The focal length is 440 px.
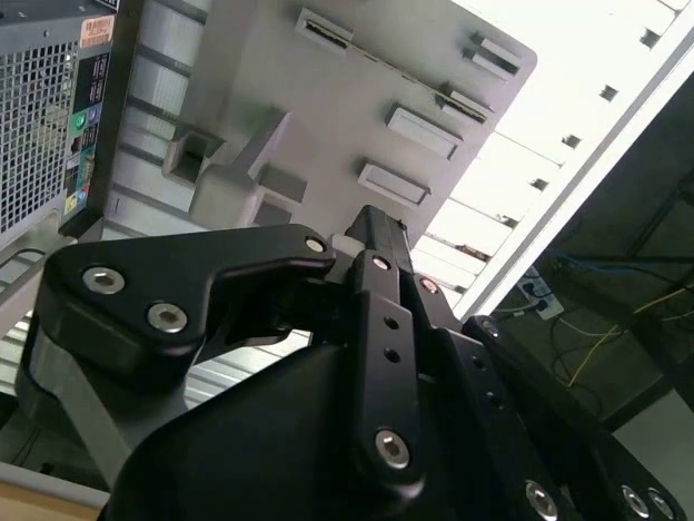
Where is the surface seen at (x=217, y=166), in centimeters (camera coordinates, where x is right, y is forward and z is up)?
(-6.4, 21.8, 4.7)

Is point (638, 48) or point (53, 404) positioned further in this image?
point (638, 48)

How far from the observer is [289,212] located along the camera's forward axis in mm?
370

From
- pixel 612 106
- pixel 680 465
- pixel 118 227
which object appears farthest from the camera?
pixel 680 465

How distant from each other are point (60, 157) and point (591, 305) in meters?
1.47

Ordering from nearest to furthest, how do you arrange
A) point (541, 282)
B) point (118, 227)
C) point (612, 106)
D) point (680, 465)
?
1. point (612, 106)
2. point (118, 227)
3. point (541, 282)
4. point (680, 465)

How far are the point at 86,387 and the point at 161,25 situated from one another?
31.1cm

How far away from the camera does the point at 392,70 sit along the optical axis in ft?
1.00

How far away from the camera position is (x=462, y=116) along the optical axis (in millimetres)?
302

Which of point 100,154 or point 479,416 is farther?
point 100,154

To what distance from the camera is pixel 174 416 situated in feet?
0.23

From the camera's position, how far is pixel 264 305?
10.9 centimetres

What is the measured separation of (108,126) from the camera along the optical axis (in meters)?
0.33

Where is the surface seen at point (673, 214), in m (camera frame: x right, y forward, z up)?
(0.901, 1.201, 0.127)

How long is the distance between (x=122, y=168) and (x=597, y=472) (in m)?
0.38

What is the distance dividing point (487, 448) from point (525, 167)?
12.63 inches

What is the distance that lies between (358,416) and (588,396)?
187.8 centimetres

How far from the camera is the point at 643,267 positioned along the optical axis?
4.223ft

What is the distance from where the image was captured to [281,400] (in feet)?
0.25

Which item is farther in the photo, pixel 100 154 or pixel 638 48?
pixel 100 154

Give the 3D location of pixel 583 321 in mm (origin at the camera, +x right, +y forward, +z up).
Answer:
(772, 1434, -198)

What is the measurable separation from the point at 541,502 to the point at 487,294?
1.203ft

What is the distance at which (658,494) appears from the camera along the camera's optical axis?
0.281 ft
